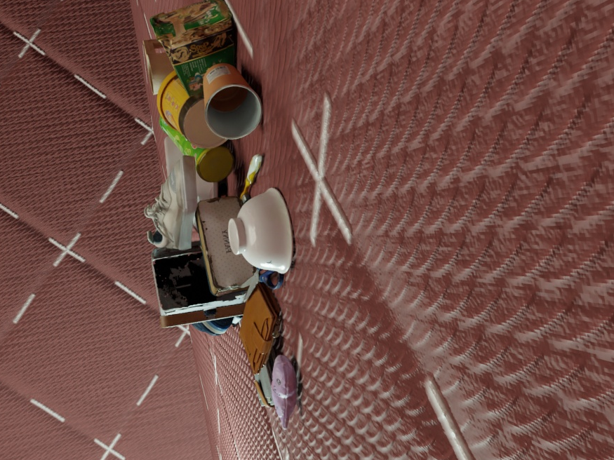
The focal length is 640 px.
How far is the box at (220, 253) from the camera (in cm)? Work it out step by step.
Endpoints: (214, 198), (235, 291)
Real size ≈ 17.0 cm
Apparent size = √((235 − 214)² + (291 − 198)²) = 95 px
Distance = focal length × real size / apparent size = 640 × 17.0 / 95 = 114.5 cm
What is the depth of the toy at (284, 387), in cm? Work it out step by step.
Endpoints: (283, 354), (283, 428)
Real size ≈ 11.1 cm
Apparent size = 428 − 354 = 74 px
Distance = focal length × real size / apparent size = 640 × 11.1 / 74 = 96.0 cm
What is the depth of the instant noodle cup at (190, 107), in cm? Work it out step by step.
Endpoints: (159, 86), (221, 145)
Real size ≈ 14.2 cm
Apparent size = √((221 − 159)² + (145 − 86)²) = 86 px
Distance = focal length × real size / apparent size = 640 × 14.2 / 86 = 105.7 cm
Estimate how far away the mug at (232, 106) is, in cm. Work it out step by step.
Endpoints: (229, 63), (229, 140)
Real size ≈ 10.8 cm
Apparent size = 140 − 63 = 77 px
Distance = focal length × real size / apparent size = 640 × 10.8 / 77 = 89.8 cm
